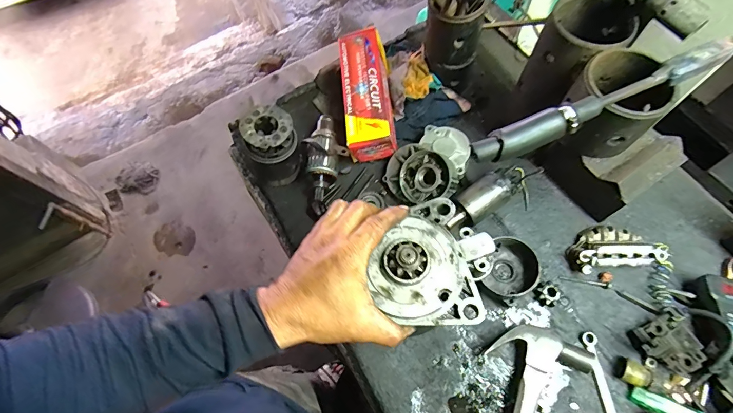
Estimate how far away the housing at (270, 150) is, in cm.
56.8
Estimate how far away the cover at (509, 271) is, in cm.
51.9
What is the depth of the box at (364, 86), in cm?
61.2
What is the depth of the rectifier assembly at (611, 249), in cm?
52.0
